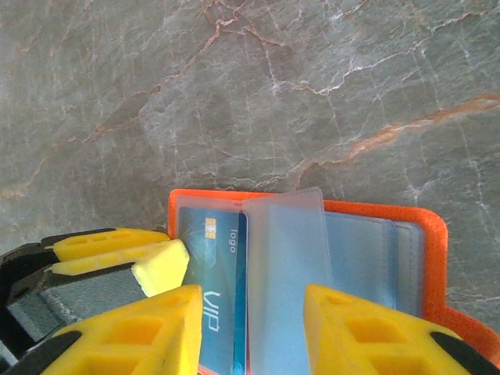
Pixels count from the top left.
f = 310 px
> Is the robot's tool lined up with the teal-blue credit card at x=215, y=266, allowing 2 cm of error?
No.
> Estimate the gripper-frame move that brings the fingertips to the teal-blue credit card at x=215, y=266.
2.0 cm left, 3.6 cm down, 5.7 cm forward.
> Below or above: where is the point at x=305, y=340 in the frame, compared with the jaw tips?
Below.
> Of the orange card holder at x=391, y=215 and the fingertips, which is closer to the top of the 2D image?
The orange card holder at x=391, y=215.
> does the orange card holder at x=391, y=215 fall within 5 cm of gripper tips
No.
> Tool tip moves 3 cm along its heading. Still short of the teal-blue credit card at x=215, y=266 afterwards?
Yes.
